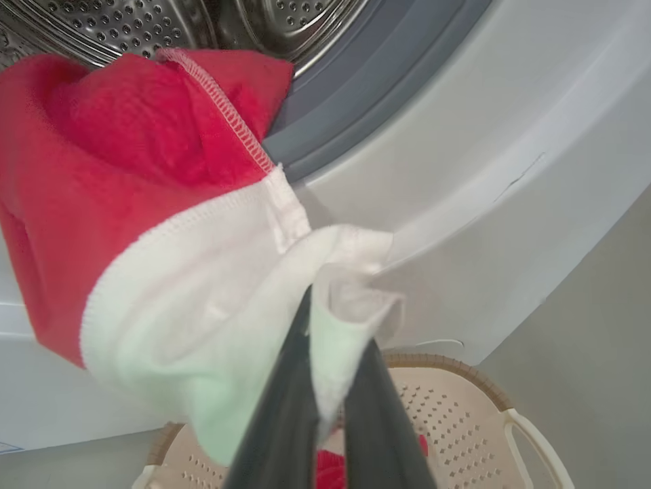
Of the two, the point at <578, 384> and the point at <605, 284>, which is closest to the camera? Tell me briefly. -> Looks like the point at <578, 384>.
What's the range from the camera to the point at <647, 462>? Tell me briefly. -> 36.0 centimetres.
I'm wondering how far the point at <597, 64> is from the point at <365, 156>. Tell me briefly. -> Approximately 10.3 centimetres.
ok so the point at <597, 64> and the point at <507, 349>, which one is further away from the camera in this shot
Tell me briefly. -> The point at <507, 349>, by depth.
Now find how far the point at <647, 462> is from the point at <605, 284>. Tell me briefly. -> Close to 25.7 centimetres.
